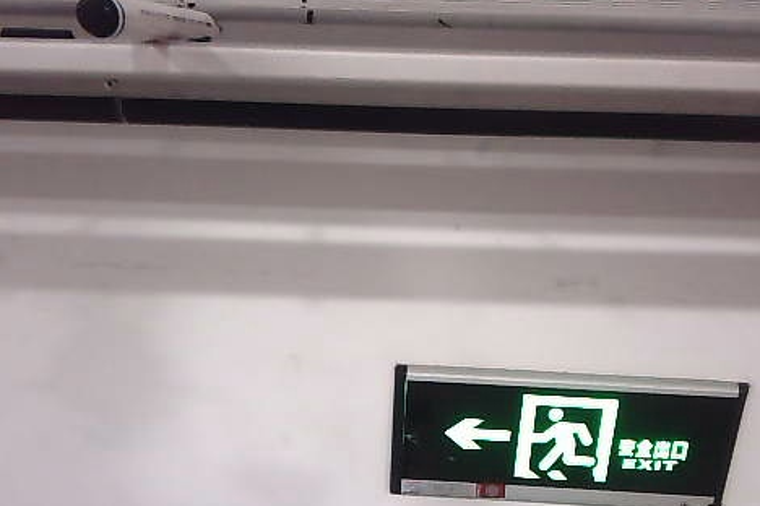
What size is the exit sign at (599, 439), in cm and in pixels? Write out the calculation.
Actual size ≈ 36.8 cm
Endpoints: (394, 429), (733, 447)
Size in pixels = √((733 - 394)² + (447 - 429)²) = 339 px
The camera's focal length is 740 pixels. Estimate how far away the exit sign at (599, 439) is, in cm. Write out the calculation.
Depth = focal length · actual size / size in pixels = 740 · 36.8 / 339 = 80.3 cm
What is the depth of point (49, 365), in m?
0.795
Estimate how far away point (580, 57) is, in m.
0.319
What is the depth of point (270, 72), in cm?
32.4
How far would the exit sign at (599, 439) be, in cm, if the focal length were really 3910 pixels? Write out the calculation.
Depth = focal length · actual size / size in pixels = 3910 · 36.8 / 339 = 424.4 cm
